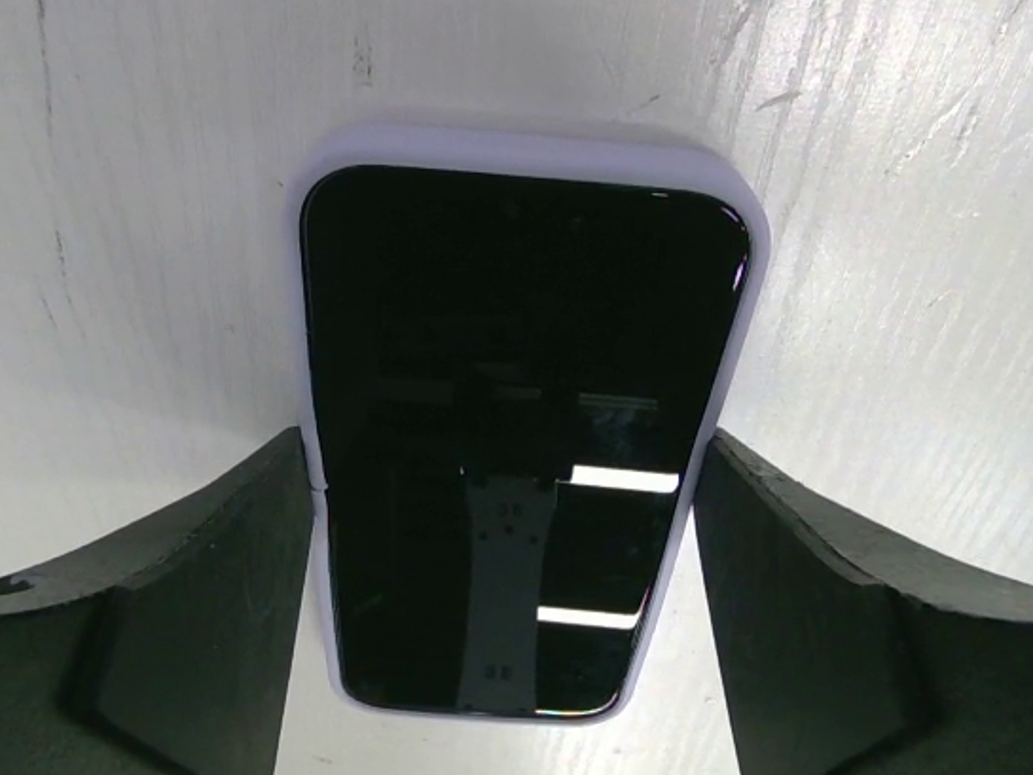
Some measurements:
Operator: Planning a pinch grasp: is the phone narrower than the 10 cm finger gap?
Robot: yes
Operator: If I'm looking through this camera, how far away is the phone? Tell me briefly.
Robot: 11.6 cm, roughly.
